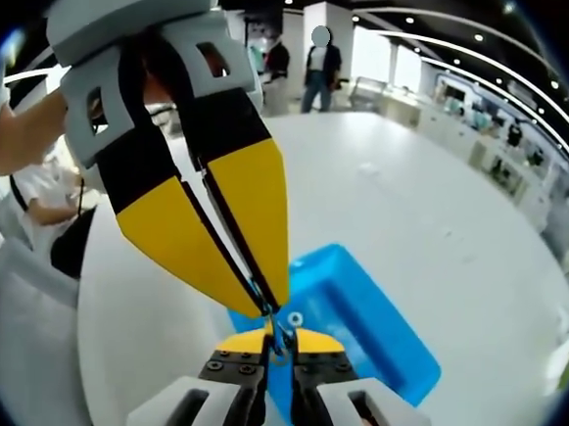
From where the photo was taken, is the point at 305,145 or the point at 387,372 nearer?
the point at 387,372

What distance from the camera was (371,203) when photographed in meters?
0.341

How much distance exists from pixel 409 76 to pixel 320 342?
523.4 centimetres

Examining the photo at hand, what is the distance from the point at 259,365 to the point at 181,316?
0.165 meters

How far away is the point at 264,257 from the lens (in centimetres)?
6.0

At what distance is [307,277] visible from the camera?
209 mm

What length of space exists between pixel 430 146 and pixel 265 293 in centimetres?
85.9

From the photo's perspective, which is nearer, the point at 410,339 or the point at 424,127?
the point at 410,339

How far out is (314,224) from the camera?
297 millimetres

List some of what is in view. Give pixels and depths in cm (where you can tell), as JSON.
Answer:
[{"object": "container", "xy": [374, 339], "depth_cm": 16.2}, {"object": "washer", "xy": [297, 320], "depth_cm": 18.9}, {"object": "thin tweezers", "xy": [268, 318]}]

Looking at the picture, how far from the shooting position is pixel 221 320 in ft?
0.614

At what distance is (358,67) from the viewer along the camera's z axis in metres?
3.217

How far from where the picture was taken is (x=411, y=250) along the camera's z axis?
0.262m

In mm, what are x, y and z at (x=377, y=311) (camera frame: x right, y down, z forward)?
(85, 88, 159)

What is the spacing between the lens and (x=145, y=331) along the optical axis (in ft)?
0.537

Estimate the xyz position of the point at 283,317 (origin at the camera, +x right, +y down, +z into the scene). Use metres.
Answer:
(-0.001, 0.106, 0.191)

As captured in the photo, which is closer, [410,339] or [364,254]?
[410,339]

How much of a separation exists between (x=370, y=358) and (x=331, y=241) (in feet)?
0.526
